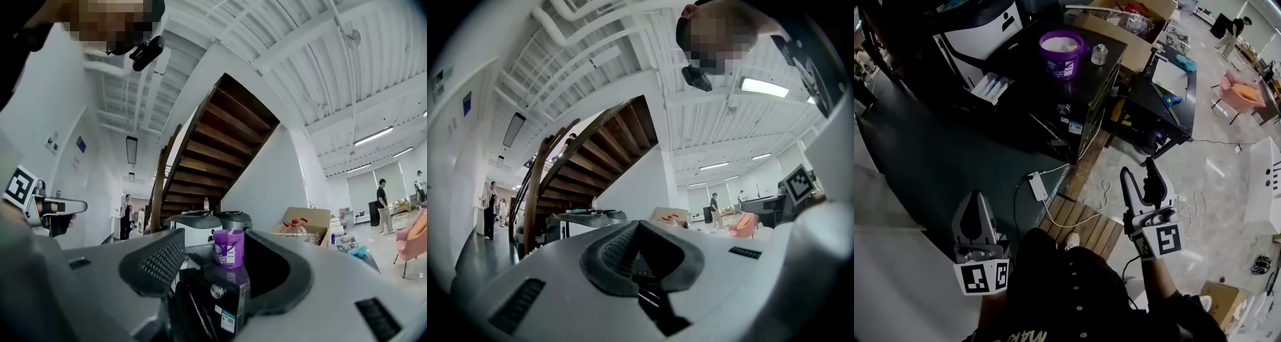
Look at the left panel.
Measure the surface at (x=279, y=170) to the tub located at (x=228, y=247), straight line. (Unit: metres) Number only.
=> 1.56
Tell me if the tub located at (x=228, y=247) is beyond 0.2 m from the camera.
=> Yes
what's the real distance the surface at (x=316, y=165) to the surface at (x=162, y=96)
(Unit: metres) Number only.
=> 2.86
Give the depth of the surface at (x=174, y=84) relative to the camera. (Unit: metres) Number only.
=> 1.23
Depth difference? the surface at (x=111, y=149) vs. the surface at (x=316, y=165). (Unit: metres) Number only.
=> 0.57
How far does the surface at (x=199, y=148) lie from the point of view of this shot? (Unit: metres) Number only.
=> 1.58
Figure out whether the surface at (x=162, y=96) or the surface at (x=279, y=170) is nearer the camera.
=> surface at (x=162, y=96)
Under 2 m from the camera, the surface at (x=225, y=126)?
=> Yes
